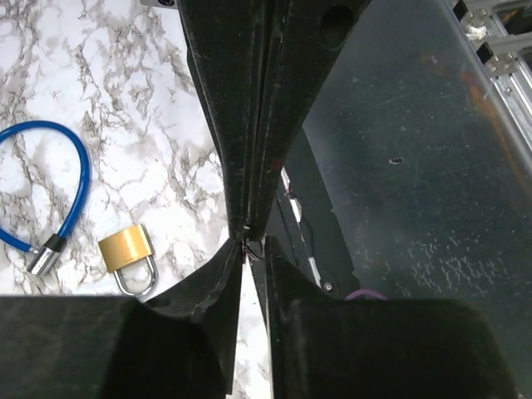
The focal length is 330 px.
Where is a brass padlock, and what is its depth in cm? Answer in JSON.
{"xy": [126, 247], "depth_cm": 46.7}
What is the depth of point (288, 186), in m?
0.53
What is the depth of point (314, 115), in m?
0.57
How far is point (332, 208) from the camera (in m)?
0.52
